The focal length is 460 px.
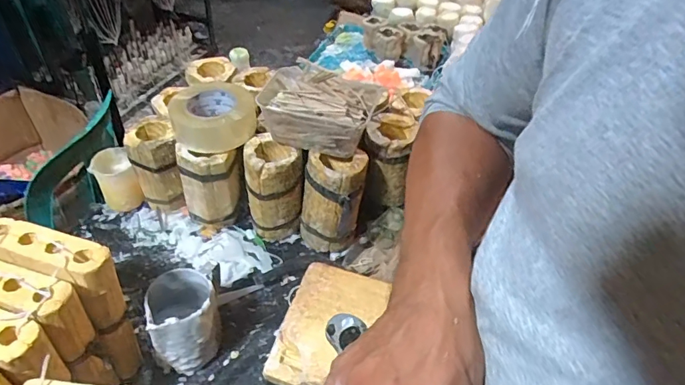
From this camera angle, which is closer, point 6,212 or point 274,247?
point 274,247

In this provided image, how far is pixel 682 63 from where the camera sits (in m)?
0.197

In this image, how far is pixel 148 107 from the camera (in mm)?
2253

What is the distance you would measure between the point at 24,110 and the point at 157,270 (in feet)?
2.907

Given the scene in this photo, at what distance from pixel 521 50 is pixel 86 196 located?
1029 millimetres

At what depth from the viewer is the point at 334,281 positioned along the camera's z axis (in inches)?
25.95

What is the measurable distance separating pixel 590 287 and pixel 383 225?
0.535 meters

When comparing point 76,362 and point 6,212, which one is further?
point 6,212

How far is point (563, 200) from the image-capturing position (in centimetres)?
24.9

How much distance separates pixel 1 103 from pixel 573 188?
1.424 metres

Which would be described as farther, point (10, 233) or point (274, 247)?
point (274, 247)

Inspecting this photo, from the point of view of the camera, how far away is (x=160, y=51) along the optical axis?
93.84 inches

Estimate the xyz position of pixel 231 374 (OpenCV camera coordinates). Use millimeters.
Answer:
(-147, 241, 591)

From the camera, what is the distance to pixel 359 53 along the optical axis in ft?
4.428

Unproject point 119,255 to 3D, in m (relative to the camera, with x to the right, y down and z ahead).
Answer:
(-0.360, 0.102, 0.715)

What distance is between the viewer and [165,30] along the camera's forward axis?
8.094ft

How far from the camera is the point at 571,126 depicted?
0.808ft

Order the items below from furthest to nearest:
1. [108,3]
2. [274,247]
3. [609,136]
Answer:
[108,3]
[274,247]
[609,136]

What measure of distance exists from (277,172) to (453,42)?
789mm

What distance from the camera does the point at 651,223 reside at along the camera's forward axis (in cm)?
20.7

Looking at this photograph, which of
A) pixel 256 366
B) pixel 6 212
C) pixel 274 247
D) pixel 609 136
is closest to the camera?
pixel 609 136

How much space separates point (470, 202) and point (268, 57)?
2.500 meters

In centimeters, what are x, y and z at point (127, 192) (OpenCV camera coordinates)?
(-36.6, 0.0, 75.9)
